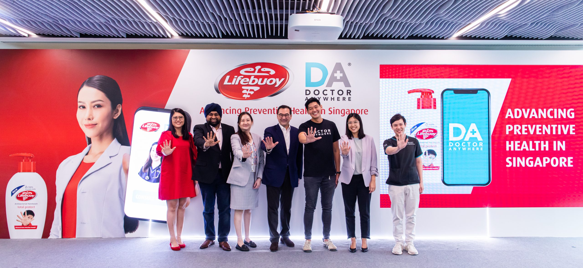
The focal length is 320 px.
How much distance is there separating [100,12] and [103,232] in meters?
3.03

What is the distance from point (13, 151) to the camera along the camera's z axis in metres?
4.79

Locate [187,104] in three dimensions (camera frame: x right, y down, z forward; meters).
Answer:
(-1.53, -0.44, 4.76)

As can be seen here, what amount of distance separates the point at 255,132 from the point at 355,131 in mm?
1474

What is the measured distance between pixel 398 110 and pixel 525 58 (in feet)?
6.92

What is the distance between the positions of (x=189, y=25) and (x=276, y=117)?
175 centimetres

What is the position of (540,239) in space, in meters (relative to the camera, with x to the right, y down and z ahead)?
(3.63, 1.53, 4.69)

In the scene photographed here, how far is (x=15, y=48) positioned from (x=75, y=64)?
977 millimetres

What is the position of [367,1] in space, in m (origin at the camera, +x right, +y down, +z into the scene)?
(0.89, -1.55, 3.77)

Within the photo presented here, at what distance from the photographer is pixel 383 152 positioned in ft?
15.7

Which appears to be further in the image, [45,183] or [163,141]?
[45,183]

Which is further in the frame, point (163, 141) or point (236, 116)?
point (236, 116)

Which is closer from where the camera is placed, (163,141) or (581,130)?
(163,141)

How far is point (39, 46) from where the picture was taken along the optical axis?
4.95 m

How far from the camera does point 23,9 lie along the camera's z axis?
3963mm

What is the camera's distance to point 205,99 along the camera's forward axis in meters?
4.77

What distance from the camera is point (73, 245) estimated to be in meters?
4.38

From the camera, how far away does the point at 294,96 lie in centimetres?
479

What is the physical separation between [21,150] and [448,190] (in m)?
6.38

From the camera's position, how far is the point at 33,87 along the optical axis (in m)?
4.80

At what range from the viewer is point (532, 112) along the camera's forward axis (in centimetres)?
485
